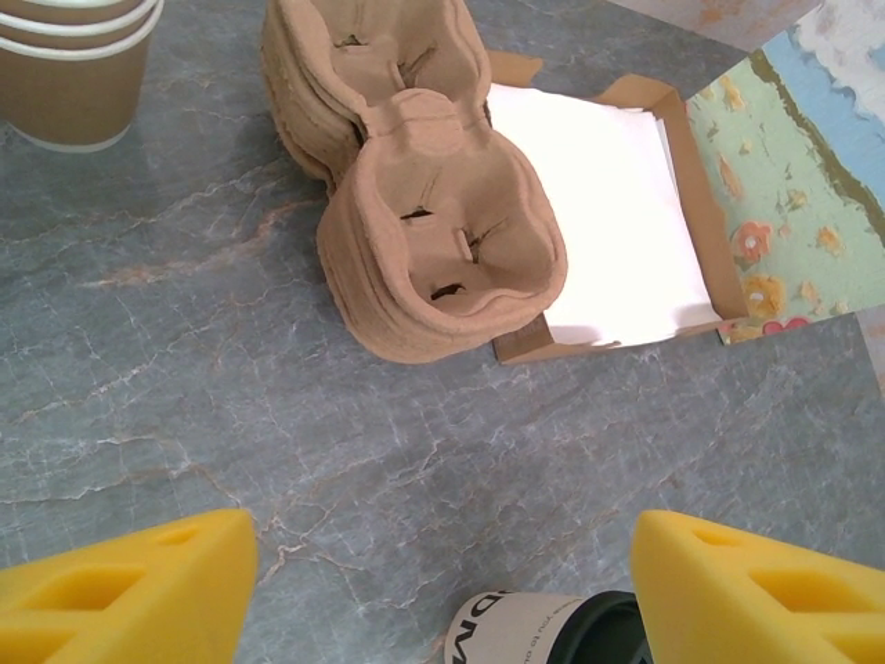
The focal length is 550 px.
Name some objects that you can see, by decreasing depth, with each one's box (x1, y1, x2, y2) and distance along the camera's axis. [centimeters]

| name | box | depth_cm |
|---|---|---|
| cardboard box | [490, 51, 748, 364] | 44.9 |
| white paper stack | [488, 84, 720, 346] | 42.8 |
| floral painting | [689, 0, 885, 342] | 40.6 |
| cardboard cup holder | [261, 0, 566, 364] | 29.5 |
| paper cup with black lid | [444, 591, 653, 664] | 27.0 |
| brown paper cup | [0, 0, 163, 152] | 23.7 |

